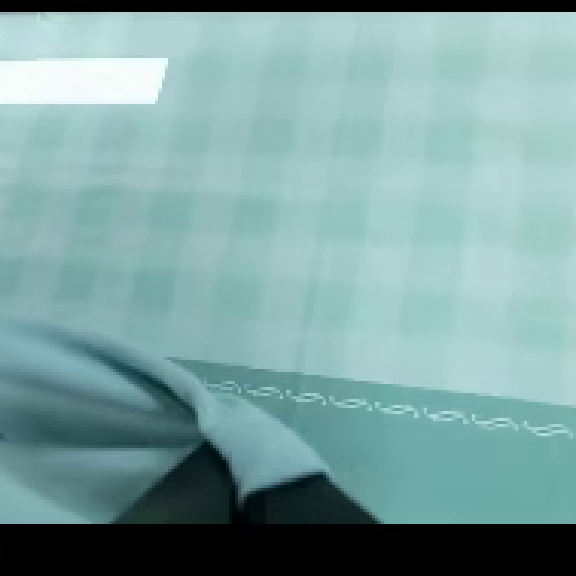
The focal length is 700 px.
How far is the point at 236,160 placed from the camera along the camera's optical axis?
641 millimetres

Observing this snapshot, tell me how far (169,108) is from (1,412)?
32.6 cm

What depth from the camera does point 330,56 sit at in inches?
26.04

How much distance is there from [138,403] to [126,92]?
1.064ft

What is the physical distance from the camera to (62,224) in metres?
0.65

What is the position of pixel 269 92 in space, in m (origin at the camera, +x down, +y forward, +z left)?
(-0.184, 0.663, 0.018)

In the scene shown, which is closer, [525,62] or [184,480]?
[184,480]

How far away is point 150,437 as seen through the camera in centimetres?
53.3

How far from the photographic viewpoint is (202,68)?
2.260 feet

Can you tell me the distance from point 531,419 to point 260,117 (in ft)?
1.16

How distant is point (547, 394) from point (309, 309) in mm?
188

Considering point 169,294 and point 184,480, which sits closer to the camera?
point 184,480

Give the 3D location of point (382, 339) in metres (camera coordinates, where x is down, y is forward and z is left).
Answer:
(0.041, 0.555, -0.074)

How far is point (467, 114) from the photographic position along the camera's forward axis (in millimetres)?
612

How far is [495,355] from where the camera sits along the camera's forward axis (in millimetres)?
535

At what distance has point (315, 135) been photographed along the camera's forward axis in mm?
636

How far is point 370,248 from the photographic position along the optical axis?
0.59 metres

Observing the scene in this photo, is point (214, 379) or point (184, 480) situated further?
point (214, 379)

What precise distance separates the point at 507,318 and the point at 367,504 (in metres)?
0.17

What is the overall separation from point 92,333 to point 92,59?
0.31 m

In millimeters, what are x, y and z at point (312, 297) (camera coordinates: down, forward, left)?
(8, 579, -20)
